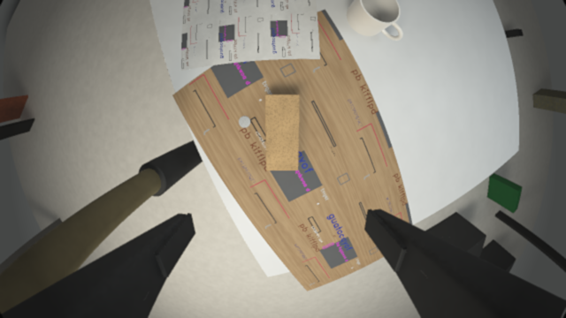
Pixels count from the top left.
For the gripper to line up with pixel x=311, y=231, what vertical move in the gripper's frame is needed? 8.9 in down
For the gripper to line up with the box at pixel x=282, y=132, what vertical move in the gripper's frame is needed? 0.9 in up
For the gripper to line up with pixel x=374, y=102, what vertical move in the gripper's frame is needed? 3.5 in up
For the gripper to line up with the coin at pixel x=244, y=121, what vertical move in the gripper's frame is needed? 1.7 in up
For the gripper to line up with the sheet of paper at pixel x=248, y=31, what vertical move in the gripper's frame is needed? 9.3 in up
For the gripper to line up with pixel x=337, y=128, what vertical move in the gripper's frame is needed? 1.2 in up
